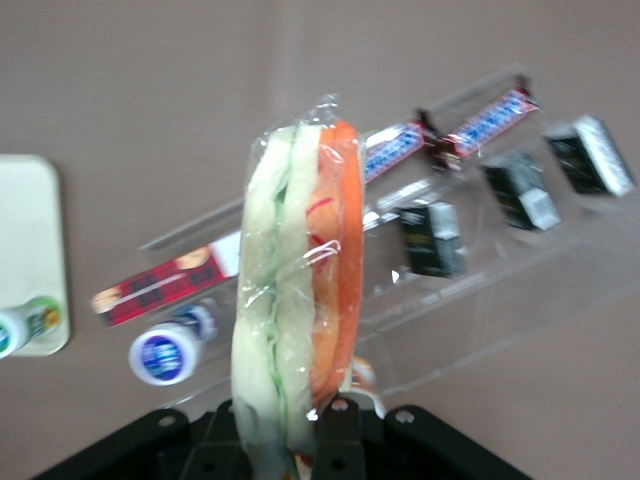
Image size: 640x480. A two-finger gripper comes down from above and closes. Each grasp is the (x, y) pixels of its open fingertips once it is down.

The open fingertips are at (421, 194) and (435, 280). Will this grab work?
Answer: Yes

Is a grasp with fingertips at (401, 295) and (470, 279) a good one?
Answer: No

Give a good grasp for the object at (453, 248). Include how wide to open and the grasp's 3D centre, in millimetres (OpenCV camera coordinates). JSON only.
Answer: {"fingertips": [[399, 244], [461, 230]], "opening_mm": 63, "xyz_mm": [107, -3, 390]}

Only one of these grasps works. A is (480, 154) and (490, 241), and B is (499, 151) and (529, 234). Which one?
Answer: B

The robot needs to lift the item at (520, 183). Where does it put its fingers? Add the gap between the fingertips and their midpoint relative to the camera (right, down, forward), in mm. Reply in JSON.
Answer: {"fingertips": [[480, 207], [551, 179]], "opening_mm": 76, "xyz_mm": [192, -47, 385]}

